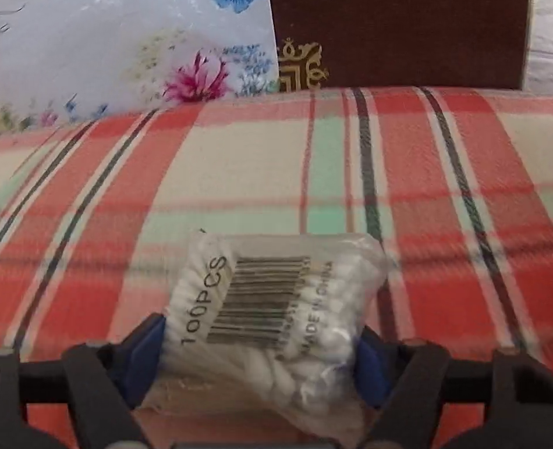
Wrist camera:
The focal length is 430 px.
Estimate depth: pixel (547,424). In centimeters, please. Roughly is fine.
6

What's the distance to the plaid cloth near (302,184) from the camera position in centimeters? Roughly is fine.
21

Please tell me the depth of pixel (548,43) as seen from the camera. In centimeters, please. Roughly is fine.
29

